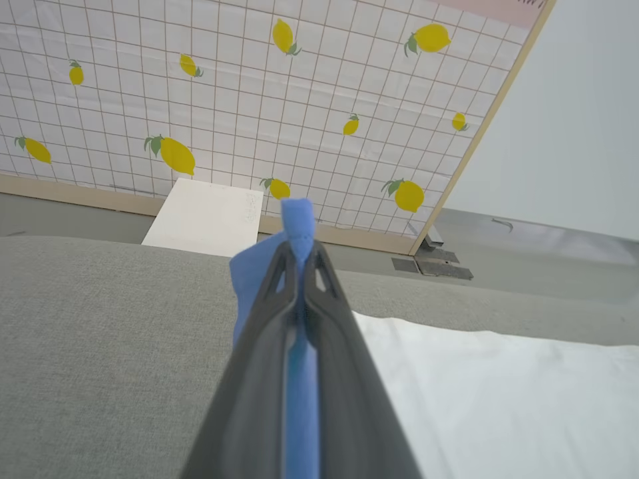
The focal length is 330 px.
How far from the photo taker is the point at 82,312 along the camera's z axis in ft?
0.815

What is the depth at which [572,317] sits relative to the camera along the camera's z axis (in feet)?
1.324

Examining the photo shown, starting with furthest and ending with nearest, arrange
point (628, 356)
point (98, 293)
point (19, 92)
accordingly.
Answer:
1. point (19, 92)
2. point (628, 356)
3. point (98, 293)

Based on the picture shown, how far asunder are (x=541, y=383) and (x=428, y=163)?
575mm

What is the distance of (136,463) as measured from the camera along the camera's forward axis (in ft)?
0.609

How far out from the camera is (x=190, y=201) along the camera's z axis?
71.3 centimetres

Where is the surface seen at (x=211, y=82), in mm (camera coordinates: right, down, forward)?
(-218, -321, 624)

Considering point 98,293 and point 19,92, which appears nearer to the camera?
point 98,293

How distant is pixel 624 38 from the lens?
734 millimetres

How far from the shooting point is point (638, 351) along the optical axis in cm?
38.2

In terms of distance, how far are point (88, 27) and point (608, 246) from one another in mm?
1770

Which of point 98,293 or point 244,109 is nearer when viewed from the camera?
point 98,293

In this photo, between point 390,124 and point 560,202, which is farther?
point 560,202

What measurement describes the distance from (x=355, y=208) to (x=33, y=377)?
2.438 feet

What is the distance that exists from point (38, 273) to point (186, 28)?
1.688 feet

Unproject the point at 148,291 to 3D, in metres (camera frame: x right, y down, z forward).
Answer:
(-0.154, 0.047, 0.279)

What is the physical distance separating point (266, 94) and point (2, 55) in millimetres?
534

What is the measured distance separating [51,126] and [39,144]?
0.066 metres

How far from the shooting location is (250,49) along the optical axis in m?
0.593

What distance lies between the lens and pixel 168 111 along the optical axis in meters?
0.655

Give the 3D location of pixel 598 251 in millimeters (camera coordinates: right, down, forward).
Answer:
(1032, 45, 1259)

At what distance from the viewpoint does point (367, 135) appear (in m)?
0.728

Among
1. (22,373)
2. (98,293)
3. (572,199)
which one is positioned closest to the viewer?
(22,373)
